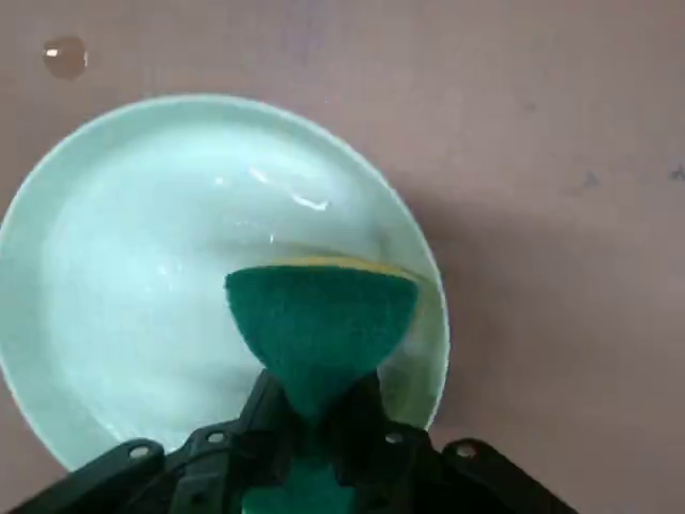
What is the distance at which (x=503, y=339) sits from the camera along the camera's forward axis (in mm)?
172

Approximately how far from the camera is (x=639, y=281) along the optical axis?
16.3 centimetres

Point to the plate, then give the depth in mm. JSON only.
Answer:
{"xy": [161, 246], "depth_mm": 173}

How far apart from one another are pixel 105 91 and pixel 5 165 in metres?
0.056

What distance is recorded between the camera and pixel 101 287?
0.584 ft

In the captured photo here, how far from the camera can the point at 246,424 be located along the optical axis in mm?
108

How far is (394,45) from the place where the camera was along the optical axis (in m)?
0.153

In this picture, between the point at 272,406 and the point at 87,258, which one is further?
the point at 87,258

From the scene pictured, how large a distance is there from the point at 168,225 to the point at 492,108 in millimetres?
136

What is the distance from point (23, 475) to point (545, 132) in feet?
0.947

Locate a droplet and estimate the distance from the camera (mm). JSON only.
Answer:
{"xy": [64, 55], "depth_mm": 164}

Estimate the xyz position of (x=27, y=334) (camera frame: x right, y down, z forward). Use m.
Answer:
(-0.136, 0.031, 0.175)

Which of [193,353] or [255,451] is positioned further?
[193,353]

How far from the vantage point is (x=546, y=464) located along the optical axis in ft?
0.597

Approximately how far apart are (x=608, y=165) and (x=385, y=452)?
13.5 centimetres

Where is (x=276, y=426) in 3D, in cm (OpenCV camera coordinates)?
(-1.8, 4.3, 10.8)

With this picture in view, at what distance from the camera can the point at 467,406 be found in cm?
17.9

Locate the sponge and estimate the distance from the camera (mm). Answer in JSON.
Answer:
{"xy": [321, 316], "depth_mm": 127}

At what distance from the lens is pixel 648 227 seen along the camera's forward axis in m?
0.158

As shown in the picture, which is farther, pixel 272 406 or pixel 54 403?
pixel 54 403
